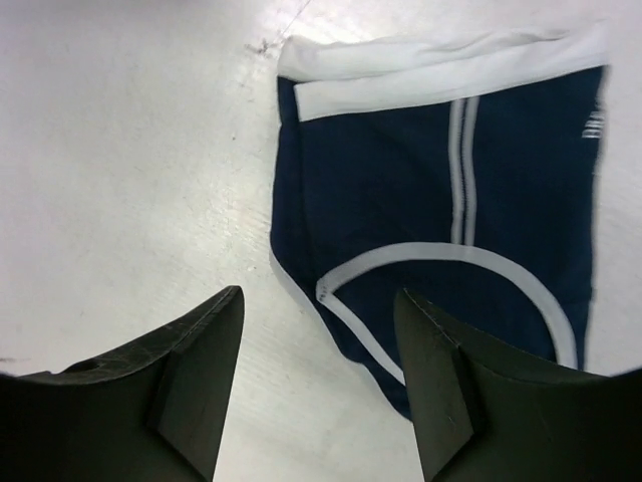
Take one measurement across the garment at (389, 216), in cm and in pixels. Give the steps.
Actual size ≈ 15.9 cm
Edge pixels: (272, 212), (591, 223)
Size in the image = √((591 - 272)² + (223 - 212)²) = 319 px
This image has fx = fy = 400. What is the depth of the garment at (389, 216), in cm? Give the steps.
Depth = focal length · actual size / size in the image = 400 · 15.9 / 319 = 19.9 cm
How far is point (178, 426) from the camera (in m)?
0.086
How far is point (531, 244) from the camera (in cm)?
19.6
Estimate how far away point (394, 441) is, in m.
0.244
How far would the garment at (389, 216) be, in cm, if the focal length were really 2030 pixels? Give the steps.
Depth = focal length · actual size / size in the image = 2030 · 15.9 / 319 = 101.2 cm
